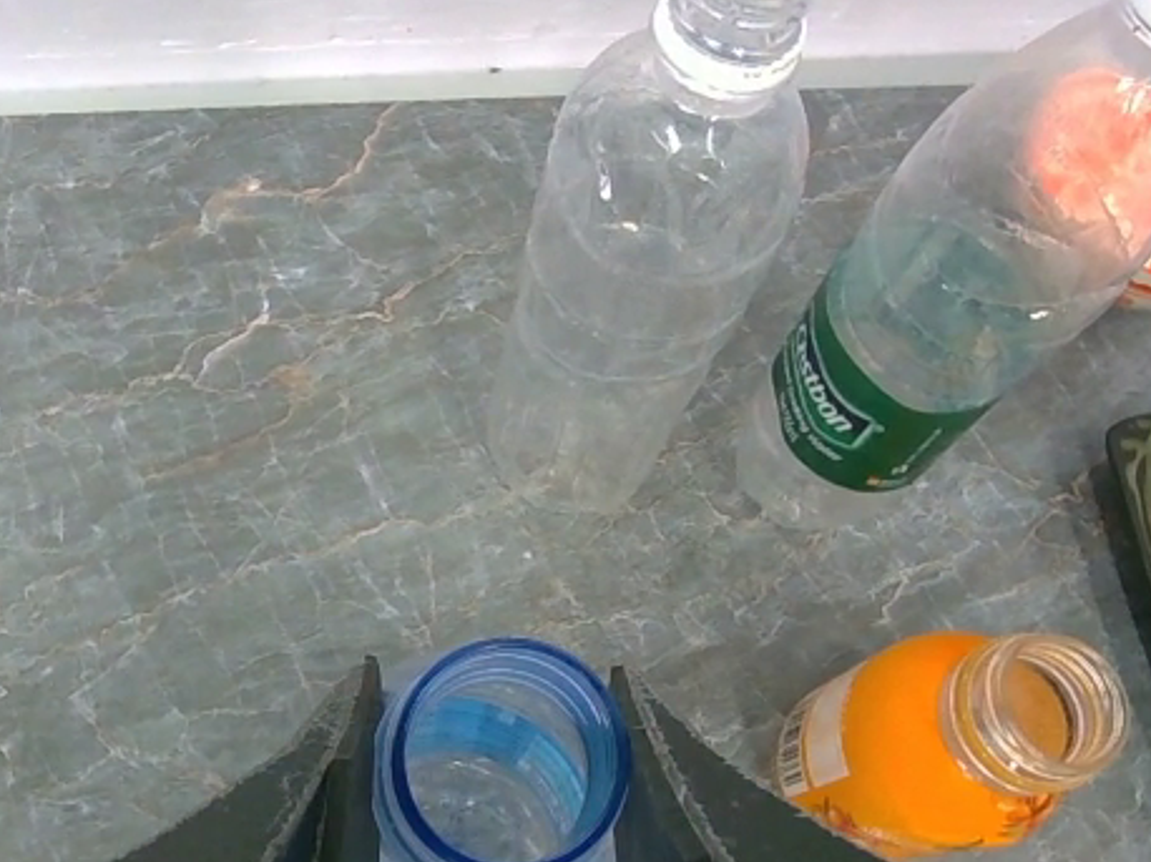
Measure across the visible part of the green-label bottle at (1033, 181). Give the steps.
Physical span ~ 5.9 cm
Endpoints: (954, 103), (1129, 277)
Span in pixels = sqrt((1129 - 954)**2 + (277 - 103)**2) = 247 px
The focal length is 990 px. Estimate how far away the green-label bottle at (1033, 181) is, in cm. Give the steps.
Depth = focal length * physical span / span in pixels = 990 * 5.9 / 247 = 23.6 cm
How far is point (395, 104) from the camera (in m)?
0.431
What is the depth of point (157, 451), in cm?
35.9
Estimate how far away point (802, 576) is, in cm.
37.2
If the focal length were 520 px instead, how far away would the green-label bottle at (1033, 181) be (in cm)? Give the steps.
Depth = focal length * physical span / span in pixels = 520 * 5.9 / 247 = 12.4 cm
